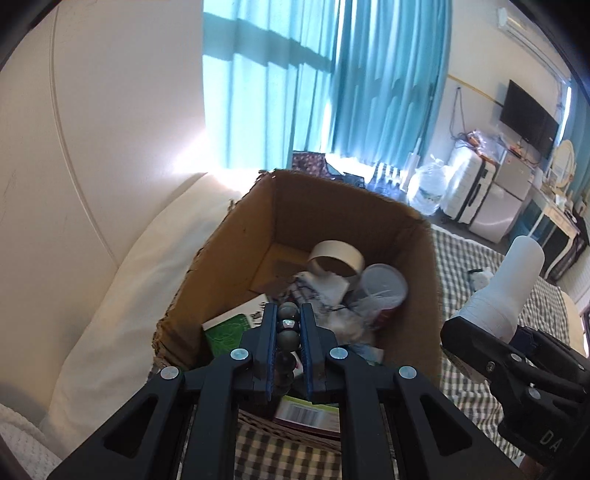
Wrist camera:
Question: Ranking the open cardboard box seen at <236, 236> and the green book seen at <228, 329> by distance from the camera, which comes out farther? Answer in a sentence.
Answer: It would be the open cardboard box.

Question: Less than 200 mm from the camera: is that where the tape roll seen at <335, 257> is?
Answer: no

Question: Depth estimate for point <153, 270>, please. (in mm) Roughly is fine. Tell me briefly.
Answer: About 337 mm.

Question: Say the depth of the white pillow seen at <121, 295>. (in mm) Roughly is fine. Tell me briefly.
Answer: Somewhere near 302 mm.

